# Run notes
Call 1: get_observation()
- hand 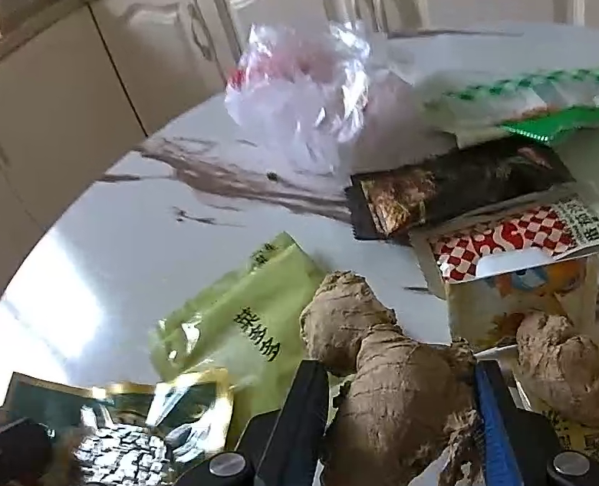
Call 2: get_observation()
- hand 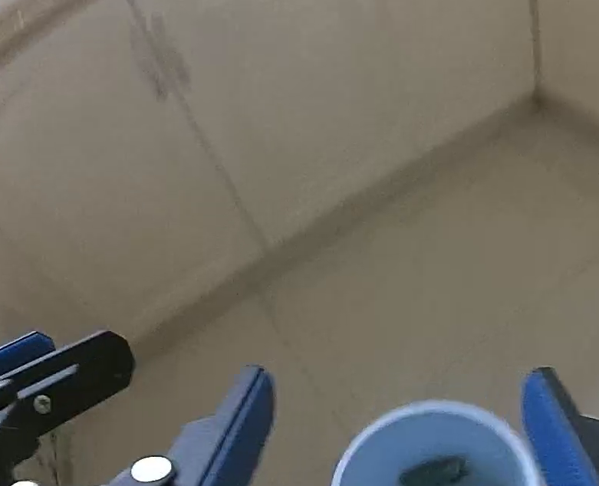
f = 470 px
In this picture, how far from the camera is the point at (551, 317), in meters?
about 0.721m
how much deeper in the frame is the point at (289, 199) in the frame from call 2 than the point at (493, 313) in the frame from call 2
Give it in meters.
about 0.262m
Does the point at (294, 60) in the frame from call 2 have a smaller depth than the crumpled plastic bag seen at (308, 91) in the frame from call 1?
no
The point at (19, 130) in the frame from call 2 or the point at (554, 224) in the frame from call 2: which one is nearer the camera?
the point at (19, 130) in the frame from call 2
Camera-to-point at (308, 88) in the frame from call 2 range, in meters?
about 0.908m
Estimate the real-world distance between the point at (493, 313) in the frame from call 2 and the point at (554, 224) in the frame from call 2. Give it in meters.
about 0.246m
